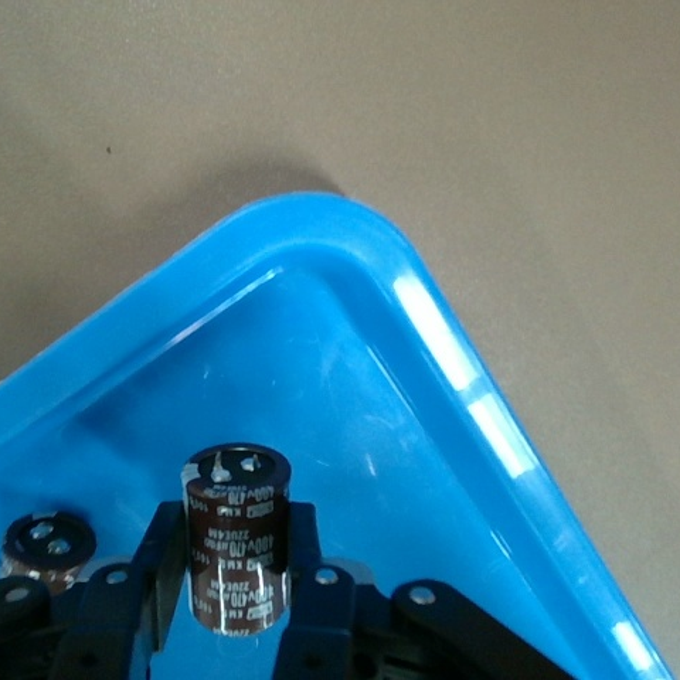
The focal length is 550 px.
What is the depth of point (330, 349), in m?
0.180
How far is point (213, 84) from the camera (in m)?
0.156
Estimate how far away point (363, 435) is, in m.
0.190
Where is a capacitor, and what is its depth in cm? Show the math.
Location: (235, 539)
Edge pixels: (235, 444), (235, 635)
Span in the image = 635 - 444 = 191 px
Real span ≈ 5.0 cm
Distance = focal length · real span / span in the image = 550 · 5.0 / 191 = 14.4 cm
